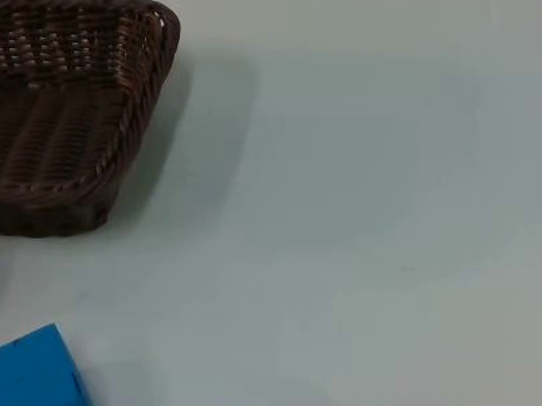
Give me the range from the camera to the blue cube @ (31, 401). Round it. About 39 cm
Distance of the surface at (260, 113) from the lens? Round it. About 59 cm
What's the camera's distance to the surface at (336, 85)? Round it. About 60 cm
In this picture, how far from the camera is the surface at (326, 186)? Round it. About 53 cm
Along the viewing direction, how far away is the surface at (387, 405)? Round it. About 42 cm
